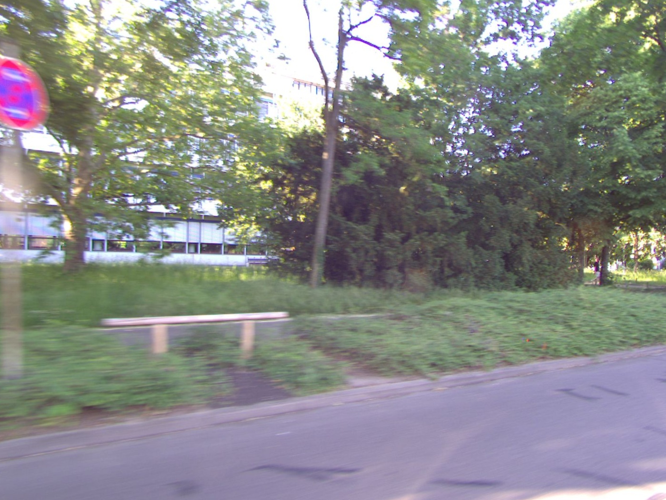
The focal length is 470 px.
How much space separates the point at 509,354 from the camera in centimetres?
716

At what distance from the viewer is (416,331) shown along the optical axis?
747 centimetres

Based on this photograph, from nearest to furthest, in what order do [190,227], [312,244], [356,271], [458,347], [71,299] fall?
1. [458,347]
2. [71,299]
3. [312,244]
4. [356,271]
5. [190,227]

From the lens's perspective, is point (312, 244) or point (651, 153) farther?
point (651, 153)

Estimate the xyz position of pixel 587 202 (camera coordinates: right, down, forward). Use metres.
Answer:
(9.45, -1.70, 17.74)

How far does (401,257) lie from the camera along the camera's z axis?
15.7 meters

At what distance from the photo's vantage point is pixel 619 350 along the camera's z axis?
847 centimetres

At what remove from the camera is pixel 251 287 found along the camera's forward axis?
11.8 metres

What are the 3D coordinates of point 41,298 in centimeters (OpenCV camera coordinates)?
(-612, 98, 956)

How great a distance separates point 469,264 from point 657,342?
7.72 metres

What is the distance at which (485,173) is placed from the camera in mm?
17422

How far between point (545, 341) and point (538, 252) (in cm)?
1096

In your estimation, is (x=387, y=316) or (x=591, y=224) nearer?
(x=387, y=316)

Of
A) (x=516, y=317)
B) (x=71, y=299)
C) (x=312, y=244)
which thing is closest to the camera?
(x=516, y=317)

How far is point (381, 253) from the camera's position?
1508cm

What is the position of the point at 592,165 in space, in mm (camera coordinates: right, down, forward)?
(10097, -3135, 18649)

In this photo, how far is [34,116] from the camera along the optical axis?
4227mm

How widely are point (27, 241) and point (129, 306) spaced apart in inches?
1364

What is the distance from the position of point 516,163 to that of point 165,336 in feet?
43.5

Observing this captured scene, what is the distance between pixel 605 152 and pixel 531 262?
4.65 m

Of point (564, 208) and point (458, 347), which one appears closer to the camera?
point (458, 347)

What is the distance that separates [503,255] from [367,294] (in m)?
9.11

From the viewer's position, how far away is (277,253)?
52.9ft
